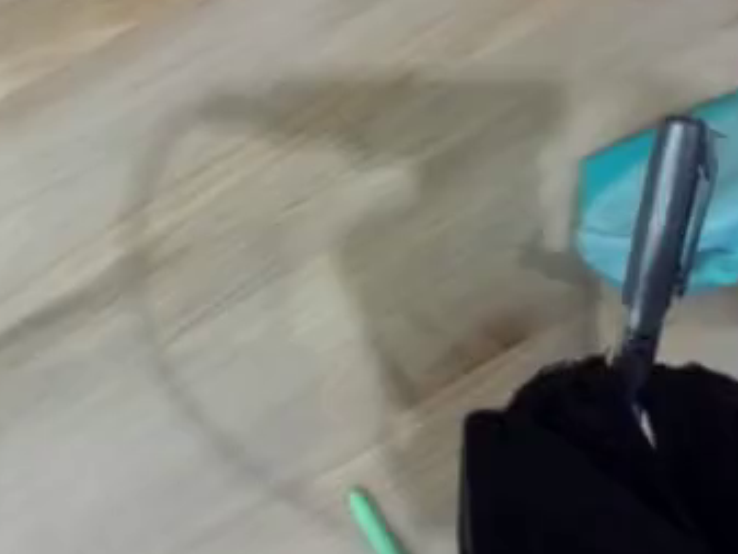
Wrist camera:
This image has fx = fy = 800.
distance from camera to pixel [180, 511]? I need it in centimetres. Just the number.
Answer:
41.8
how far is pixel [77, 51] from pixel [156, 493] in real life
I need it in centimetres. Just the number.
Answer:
22.1
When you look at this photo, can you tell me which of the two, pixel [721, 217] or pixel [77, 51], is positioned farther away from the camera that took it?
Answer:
pixel [77, 51]
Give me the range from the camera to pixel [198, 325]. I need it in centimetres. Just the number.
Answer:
41.1
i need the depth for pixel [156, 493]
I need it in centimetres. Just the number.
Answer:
41.7
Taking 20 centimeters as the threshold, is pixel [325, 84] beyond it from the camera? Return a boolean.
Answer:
true
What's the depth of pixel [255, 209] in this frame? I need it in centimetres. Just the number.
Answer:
40.6
